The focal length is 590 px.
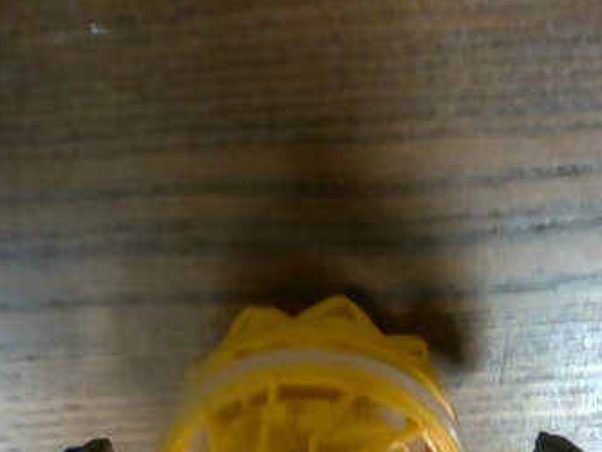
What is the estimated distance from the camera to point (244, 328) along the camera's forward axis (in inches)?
4.08

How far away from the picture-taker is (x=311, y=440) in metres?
0.086

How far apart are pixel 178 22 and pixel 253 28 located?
0.040 ft

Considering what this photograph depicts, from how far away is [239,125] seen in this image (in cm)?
9.8

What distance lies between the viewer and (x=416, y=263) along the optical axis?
10.4 centimetres

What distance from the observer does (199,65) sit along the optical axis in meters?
0.096

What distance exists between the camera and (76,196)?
104 millimetres

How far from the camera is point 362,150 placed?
9.8 centimetres

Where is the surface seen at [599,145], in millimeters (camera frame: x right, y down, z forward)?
(49, -13, 96)

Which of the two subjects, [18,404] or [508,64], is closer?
[508,64]

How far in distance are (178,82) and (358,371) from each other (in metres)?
0.054

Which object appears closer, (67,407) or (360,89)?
(360,89)

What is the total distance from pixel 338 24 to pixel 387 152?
22 mm

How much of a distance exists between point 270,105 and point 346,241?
0.027 metres

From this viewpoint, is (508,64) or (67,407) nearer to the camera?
(508,64)

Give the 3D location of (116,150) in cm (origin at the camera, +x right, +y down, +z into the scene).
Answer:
(-3.1, -1.3, 10.1)

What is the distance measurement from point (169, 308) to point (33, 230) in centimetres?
2.8

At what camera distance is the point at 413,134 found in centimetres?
9.7

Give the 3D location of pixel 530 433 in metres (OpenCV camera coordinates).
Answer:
(0.046, 0.041, 0.113)

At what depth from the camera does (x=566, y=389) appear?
0.110 m

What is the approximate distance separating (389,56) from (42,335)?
0.269ft
